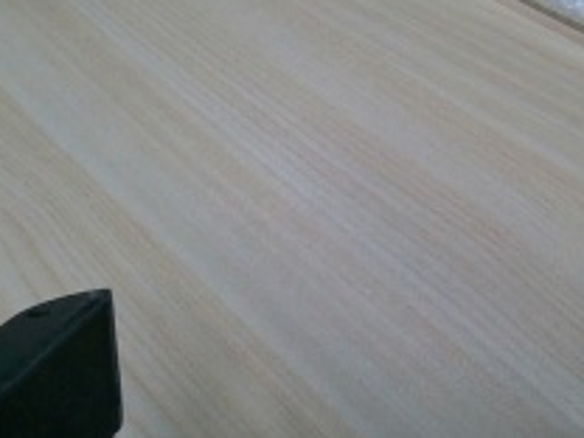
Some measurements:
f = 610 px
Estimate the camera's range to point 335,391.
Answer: In camera coordinates, point 335,391 has a depth of 11.9 cm.
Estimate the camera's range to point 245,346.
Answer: In camera coordinates, point 245,346 has a depth of 12.7 cm.
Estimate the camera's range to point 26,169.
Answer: In camera coordinates, point 26,169 has a depth of 16.1 cm.
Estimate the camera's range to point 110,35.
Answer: In camera coordinates, point 110,35 has a depth of 18.8 cm.
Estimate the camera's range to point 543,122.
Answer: In camera coordinates, point 543,122 has a depth of 15.4 cm.
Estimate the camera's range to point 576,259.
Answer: In camera coordinates, point 576,259 has a depth of 13.0 cm.
